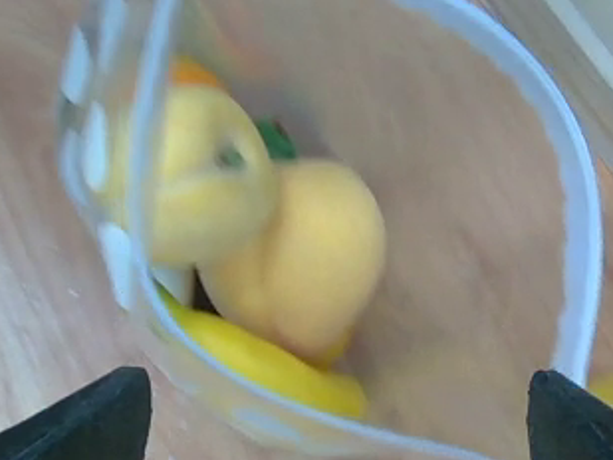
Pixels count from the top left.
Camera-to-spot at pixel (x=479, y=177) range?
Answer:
It's about 49.0 cm away.
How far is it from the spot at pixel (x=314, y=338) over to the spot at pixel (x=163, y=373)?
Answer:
They're about 14.6 cm apart.
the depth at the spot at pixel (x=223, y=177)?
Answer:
The depth is 26.4 cm.
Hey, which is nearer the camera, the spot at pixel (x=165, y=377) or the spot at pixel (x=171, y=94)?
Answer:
The closer one is the spot at pixel (x=171, y=94).
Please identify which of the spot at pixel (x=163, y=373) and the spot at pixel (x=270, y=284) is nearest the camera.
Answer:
The spot at pixel (x=270, y=284) is closer to the camera.
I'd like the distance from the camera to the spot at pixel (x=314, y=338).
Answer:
The depth is 31.7 cm.
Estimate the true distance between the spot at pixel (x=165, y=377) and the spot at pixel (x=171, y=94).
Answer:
Roughly 21.7 cm in a straight line.
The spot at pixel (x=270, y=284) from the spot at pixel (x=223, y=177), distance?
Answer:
5.5 cm or so.
